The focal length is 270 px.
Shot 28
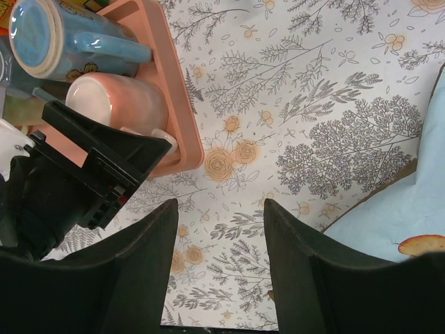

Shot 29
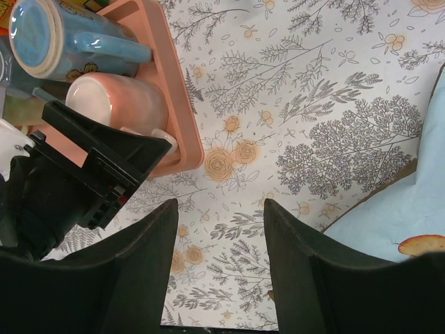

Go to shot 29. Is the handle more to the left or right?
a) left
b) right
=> a
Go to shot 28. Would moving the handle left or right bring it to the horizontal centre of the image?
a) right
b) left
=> a
